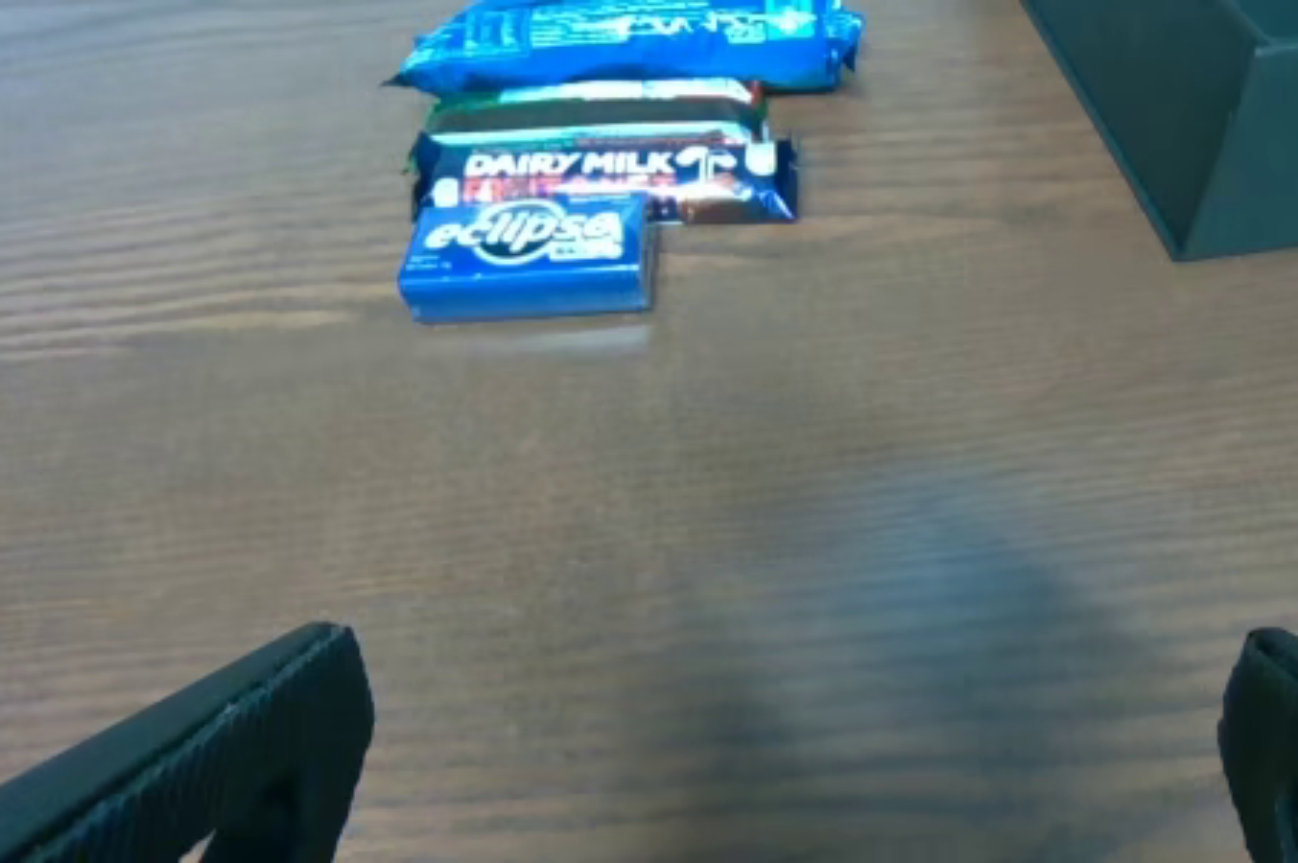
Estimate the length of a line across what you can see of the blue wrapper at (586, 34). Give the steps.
Actual span: about 16.8 cm
Edges: (427, 36), (858, 32)
Apparent span = sqrt((858 - 427)^2 + (36 - 32)^2) = 431 px
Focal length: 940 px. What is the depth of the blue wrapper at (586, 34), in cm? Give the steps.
Distance from the camera = focal length * actual span / apparent span = 940 * 16.8 / 431 = 36.6 cm
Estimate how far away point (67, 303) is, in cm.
32.5
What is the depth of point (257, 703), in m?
0.078
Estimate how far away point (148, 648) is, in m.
0.237
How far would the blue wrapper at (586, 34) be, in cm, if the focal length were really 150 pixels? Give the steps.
Distance from the camera = focal length * actual span / apparent span = 150 * 16.8 / 431 = 5.8 cm
